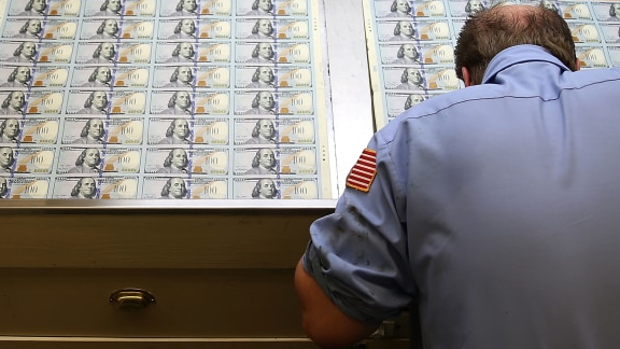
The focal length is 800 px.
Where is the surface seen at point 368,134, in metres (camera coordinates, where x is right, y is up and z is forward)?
(0.10, 0.07, 1.33)

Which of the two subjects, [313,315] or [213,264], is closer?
[313,315]

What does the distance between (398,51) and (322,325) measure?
0.61 meters

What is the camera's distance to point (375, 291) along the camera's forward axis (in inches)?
37.5

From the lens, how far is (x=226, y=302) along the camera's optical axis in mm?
1340

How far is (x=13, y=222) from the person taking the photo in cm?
122

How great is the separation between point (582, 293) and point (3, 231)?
85 centimetres

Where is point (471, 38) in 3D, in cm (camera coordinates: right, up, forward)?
(22, 18, 106)

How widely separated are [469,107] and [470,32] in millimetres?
215

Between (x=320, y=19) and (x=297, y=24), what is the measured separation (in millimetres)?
44

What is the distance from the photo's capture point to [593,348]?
852 millimetres

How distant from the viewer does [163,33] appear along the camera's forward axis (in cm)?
144

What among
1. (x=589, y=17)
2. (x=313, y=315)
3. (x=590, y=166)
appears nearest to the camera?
(x=590, y=166)

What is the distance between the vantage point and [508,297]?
852 millimetres

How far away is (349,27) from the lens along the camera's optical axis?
1.47m

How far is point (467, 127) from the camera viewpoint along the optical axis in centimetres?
88

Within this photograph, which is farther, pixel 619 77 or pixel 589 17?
pixel 589 17

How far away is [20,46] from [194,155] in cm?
40

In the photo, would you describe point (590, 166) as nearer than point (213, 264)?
Yes

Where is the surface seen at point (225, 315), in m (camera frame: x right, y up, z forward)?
(-0.14, -0.24, 1.36)

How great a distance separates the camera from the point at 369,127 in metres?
1.34

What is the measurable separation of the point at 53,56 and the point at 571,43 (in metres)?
0.88

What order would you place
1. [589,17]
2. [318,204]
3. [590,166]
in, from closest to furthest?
1. [590,166]
2. [318,204]
3. [589,17]
